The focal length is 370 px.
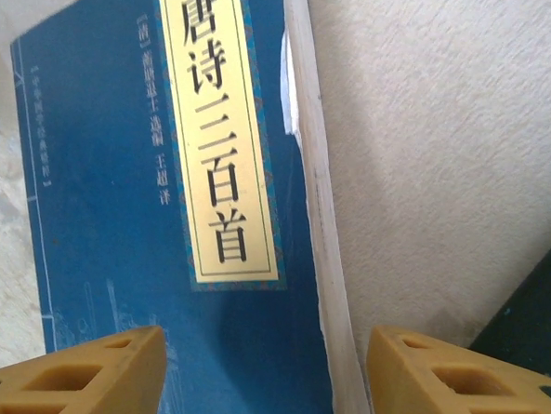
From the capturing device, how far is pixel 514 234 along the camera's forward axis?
8.7 cm

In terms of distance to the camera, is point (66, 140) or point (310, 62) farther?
point (66, 140)

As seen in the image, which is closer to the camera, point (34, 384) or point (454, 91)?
point (34, 384)

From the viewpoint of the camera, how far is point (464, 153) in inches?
3.60

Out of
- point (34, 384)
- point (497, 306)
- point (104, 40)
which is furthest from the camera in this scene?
point (104, 40)

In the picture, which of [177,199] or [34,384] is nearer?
[34,384]

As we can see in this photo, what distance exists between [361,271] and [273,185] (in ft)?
0.112

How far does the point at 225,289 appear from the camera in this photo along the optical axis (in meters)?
0.106

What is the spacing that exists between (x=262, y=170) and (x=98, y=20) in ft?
0.281

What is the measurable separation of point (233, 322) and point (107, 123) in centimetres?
8.0

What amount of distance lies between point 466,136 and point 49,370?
4.16 inches

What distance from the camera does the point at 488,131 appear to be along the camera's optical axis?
8.9 centimetres

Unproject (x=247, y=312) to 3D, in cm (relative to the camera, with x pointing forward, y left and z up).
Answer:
(10.3, 0.8, -3.0)

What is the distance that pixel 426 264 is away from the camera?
9.5 centimetres

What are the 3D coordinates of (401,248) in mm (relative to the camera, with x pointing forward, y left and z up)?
(98, -33, -11)

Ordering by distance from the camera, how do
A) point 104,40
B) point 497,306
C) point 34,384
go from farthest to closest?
point 104,40
point 497,306
point 34,384

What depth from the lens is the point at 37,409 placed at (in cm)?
5.8

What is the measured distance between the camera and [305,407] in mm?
97

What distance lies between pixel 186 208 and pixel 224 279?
0.080 feet

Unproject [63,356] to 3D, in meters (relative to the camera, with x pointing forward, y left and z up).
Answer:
(0.072, 0.043, -0.031)

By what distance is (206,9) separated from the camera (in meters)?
0.104

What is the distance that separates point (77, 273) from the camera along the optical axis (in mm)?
135

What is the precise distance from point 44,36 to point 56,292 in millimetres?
101
